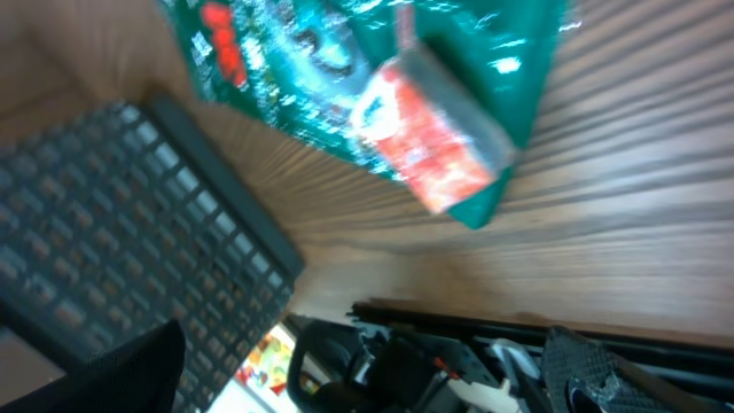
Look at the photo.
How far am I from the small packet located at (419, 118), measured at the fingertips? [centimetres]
10.9
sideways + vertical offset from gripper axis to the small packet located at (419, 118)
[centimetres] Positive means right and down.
(2.5, -3.7)
